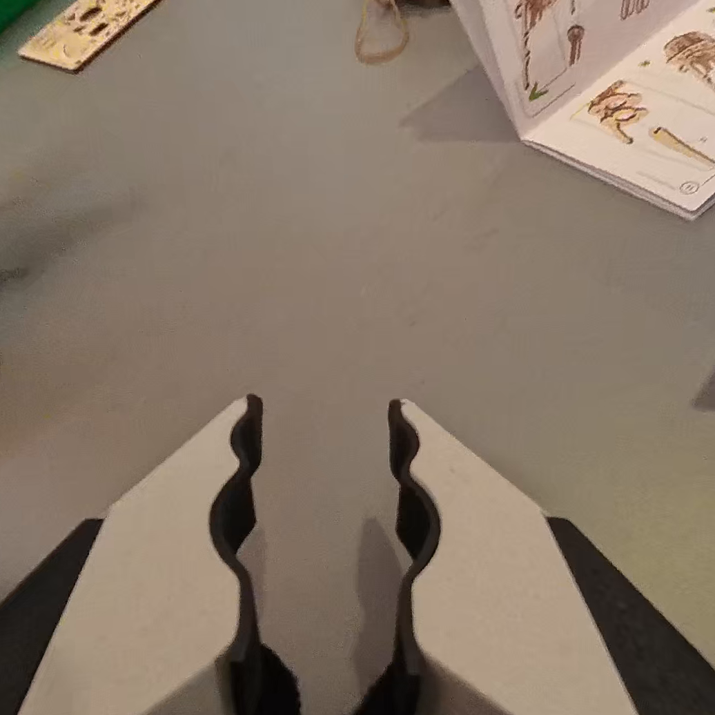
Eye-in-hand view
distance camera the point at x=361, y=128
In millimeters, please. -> 330 millimeters.
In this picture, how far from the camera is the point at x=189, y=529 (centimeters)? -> 8.6 centimeters.
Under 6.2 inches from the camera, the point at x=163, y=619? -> Yes.
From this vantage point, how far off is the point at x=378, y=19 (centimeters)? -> 39.1 centimeters.
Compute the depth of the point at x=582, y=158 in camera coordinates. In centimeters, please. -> 27.0 centimeters.
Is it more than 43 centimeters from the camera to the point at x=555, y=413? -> No.
